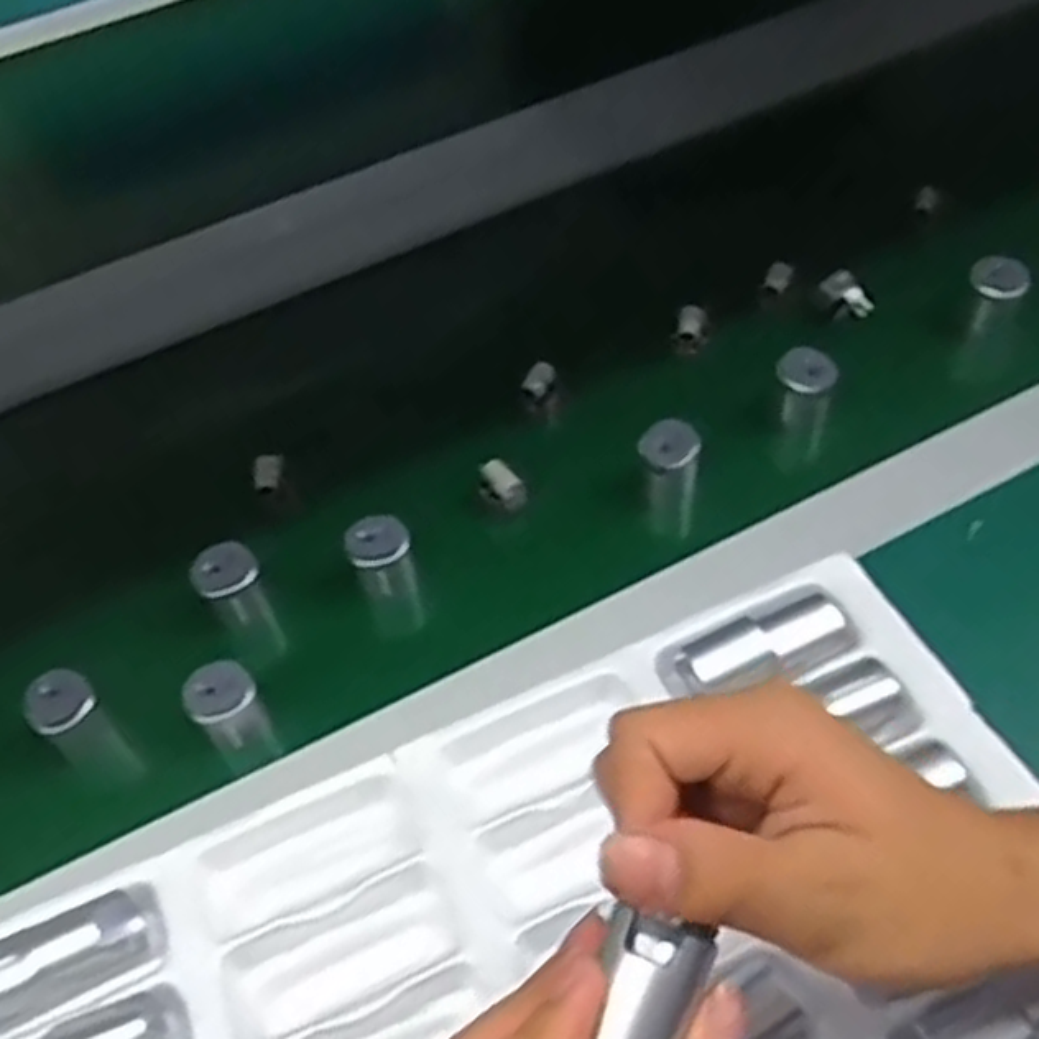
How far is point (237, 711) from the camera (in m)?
0.505
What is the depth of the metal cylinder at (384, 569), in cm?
56.7
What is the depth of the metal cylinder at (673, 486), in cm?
59.5
